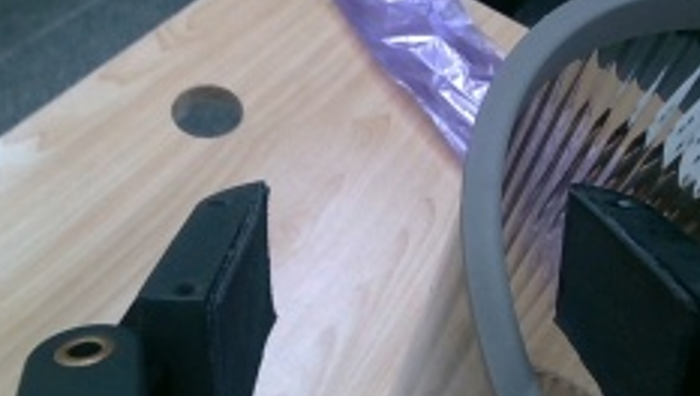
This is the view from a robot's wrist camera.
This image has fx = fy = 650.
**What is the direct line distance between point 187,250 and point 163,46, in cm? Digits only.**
44.3

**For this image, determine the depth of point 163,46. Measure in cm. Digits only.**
49.2

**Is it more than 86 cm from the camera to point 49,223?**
No

